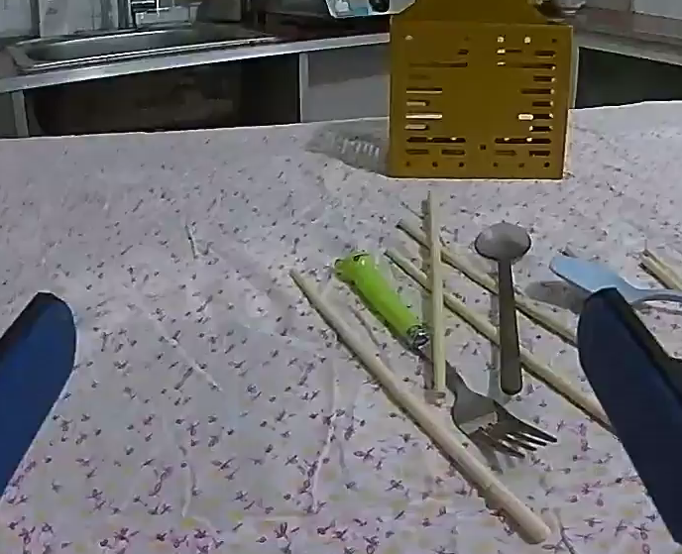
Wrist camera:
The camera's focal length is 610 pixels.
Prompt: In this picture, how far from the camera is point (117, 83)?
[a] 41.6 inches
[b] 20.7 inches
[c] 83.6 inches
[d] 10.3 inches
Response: a

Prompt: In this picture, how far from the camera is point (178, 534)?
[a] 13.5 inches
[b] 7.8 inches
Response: b

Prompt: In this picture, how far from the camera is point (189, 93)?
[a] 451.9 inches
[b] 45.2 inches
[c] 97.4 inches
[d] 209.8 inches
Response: b

